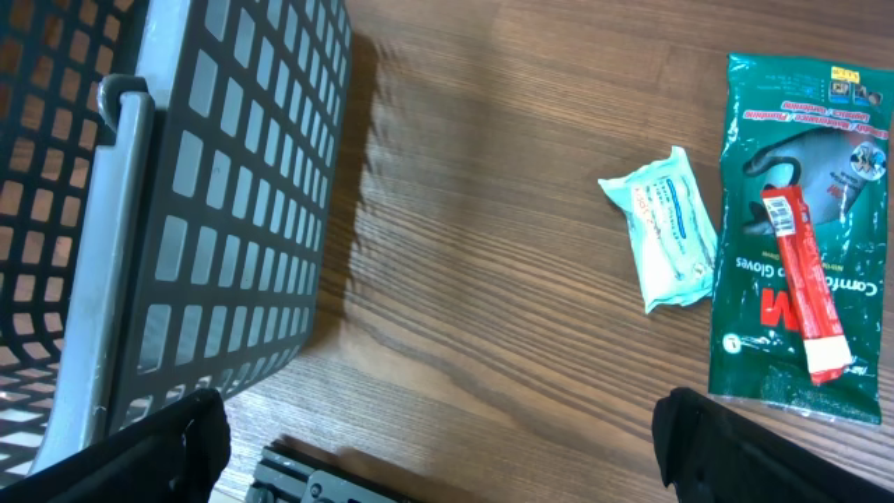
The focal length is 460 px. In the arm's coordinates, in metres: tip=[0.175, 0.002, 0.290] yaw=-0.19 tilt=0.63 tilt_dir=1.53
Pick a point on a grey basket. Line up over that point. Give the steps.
Grey basket: pixel (193, 285)
Where the gripper would land: (484, 348)
Gap right in the image ≈ -0.124 m
Gap up in the image ≈ 0.035 m
Image right, in the arm's axes = (cos(yaw), sin(yaw)) = (cos(-0.19), sin(-0.19)) = (0.982, -0.189)
Image up, in the arm's axes = (-sin(yaw), cos(yaw)) = (0.189, 0.982)
Move = gap right * image right + gap up * image up = -0.124 * (0.982, -0.189) + 0.035 * (0.189, 0.982) = (-0.115, 0.058) m
Goal = tip + move = (0.175, 0.002) + (-0.115, 0.058) = (0.060, 0.060) m
Distance to move = sqrt((-0.115)^2 + 0.058^2) = 0.129 m
Lined up already (within 0.02 m)? 0.129 >= 0.02, so no
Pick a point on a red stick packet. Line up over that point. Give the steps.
Red stick packet: pixel (827, 350)
Where the gripper would land: (484, 348)
Gap right in the image ≈ 0.263 m
Gap up in the image ≈ 0.003 m
Image right, in the arm's axes = (cos(yaw), sin(yaw)) = (cos(-0.19), sin(-0.19)) = (0.982, -0.189)
Image up, in the arm's axes = (-sin(yaw), cos(yaw)) = (0.189, 0.982)
Move = gap right * image right + gap up * image up = 0.263 * (0.982, -0.189) + 0.003 * (0.189, 0.982) = (0.259, -0.047) m
Goal = tip + move = (0.175, 0.002) + (0.259, -0.047) = (0.434, -0.045) m
Distance to move = sqrt(0.259^2 + (-0.047)^2) = 0.263 m
Lined up already (within 0.02 m)? 0.263 >= 0.02, so no
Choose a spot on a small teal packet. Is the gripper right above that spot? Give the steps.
Small teal packet: pixel (657, 196)
Where the gripper would land: (484, 348)
Gap right in the image ≈ 0.140 m
Gap up in the image ≈ 0.123 m
Image right, in the arm's axes = (cos(yaw), sin(yaw)) = (cos(-0.19), sin(-0.19)) = (0.982, -0.189)
Image up, in the arm's axes = (-sin(yaw), cos(yaw)) = (0.189, 0.982)
Move = gap right * image right + gap up * image up = 0.140 * (0.982, -0.189) + 0.123 * (0.189, 0.982) = (0.161, 0.094) m
Goal = tip + move = (0.175, 0.002) + (0.161, 0.094) = (0.336, 0.096) m
Distance to move = sqrt(0.161^2 + 0.094^2) = 0.186 m
Lined up (within 0.02 m)? 0.186 >= 0.02, so no
